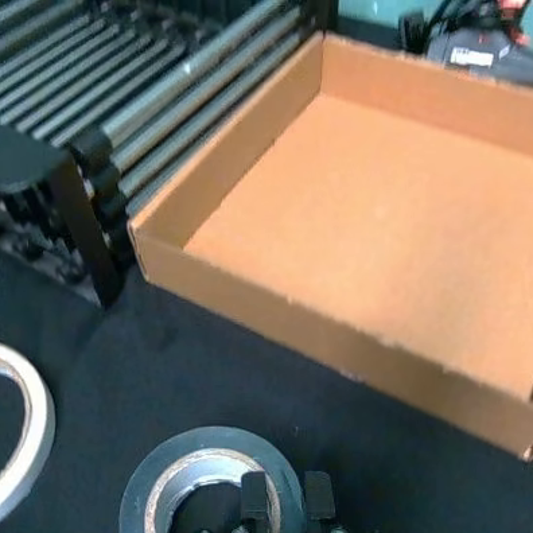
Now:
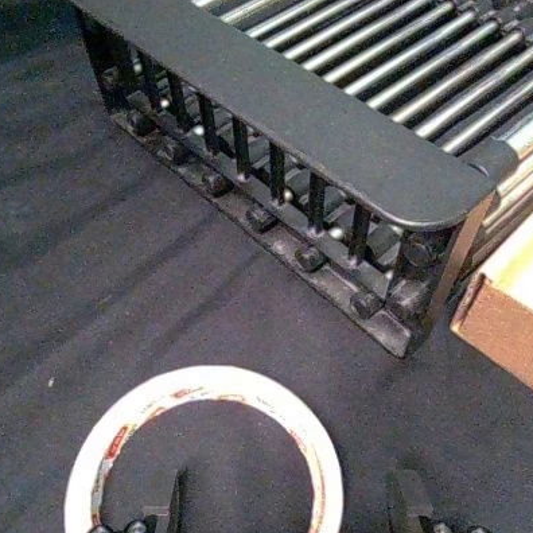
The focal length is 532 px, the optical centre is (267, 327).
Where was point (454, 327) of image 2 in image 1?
[145, 277]
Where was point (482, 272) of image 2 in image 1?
[131, 225]
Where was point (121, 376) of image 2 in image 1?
out of view
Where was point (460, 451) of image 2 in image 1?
[147, 362]
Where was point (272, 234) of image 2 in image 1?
[2, 238]
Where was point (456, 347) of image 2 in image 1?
[147, 290]
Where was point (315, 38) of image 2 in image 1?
[37, 78]
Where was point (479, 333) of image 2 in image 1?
[156, 274]
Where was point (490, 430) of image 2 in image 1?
[170, 342]
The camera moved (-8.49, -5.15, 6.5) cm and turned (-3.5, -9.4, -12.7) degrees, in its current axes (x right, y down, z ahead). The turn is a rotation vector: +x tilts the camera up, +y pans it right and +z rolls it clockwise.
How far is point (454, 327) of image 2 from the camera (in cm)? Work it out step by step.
Match in image 1: (145, 277)
Lens distortion: small
Without the rotation = (145, 277) rotated by (3.5, 9.4, 12.7) degrees = (250, 230)
Parallax in x = 250 - 454 = -204 px
Pixels from centre = 250 - 267 = -17 px
Depth = (focal length * move right - pixels from centre * move ahead) / parallax = (532 * (-8.49) - (-17) * 6.5) / (-204) = (-4516.68 - (-110.5)) / (-204) = -4406.18 / (-204) = 21.6 cm
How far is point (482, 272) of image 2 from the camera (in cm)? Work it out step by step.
Match in image 1: (131, 225)
Lens distortion: small
Without the rotation = (131, 225) rotated by (3.5, 9.4, 12.7) degrees = (248, 176)
Parallax in x = 248 - 482 = -234 px
Pixels from centre = 248 - 267 = -19 px
Depth = (focal length * move right - pixels from centre * move ahead) / parallax = (532 * (-8.49) - (-19) * 6.5) / (-234) = (-4516.68 - (-123.5)) / (-234) = -4393.18 / (-234) = 18.8 cm
